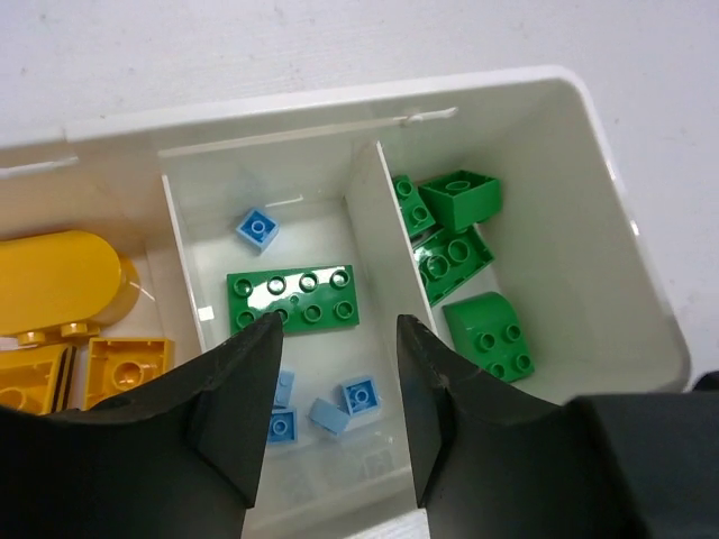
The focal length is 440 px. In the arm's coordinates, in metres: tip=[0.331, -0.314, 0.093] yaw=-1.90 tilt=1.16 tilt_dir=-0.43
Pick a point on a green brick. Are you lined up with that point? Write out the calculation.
Green brick: at (294, 299)
Spot straight below the gripper: (314, 346)
Error right in the picture ≈ -0.012 m
Error up in the picture ≈ 0.021 m
Picture right, in the arm's axes = (cos(yaw), sin(yaw)) = (cos(-1.90), sin(-1.90)) = (-0.323, -0.946)
Picture up, in the arm's axes = (-sin(yaw), cos(yaw)) = (0.946, -0.323)
Move = error right × picture right + error up × picture up = -0.012 × (-0.323, -0.946) + 0.021 × (0.946, -0.323) = (0.024, 0.005) m
Target = tip + move = (0.331, -0.314) + (0.024, 0.005) = (0.355, -0.309) m
Length of the move = √(0.024² + 0.005²) = 0.025 m
Lined up (within 0.02 m)? 0.025 ≥ 0.02, so no
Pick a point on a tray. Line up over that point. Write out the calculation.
Tray: at (584, 191)
Spot straight below the gripper: (314, 346)
Error right in the picture ≈ 0.107 m
Error up in the picture ≈ 0.061 m
Picture right, in the arm's axes = (cos(yaw), sin(yaw)) = (cos(-1.90), sin(-1.90)) = (-0.323, -0.946)
Picture up, in the arm's axes = (-sin(yaw), cos(yaw)) = (0.946, -0.323)
Move = error right × picture right + error up × picture up = 0.107 × (-0.323, -0.946) + 0.061 × (0.946, -0.323) = (0.023, -0.121) m
Target = tip + move = (0.331, -0.314) + (0.023, -0.121) = (0.354, -0.435) m
Length of the move = √(0.023² + (-0.121)²) = 0.123 m
Lined up before moving (within 0.02 m)? 0.123 ≥ 0.02, so no
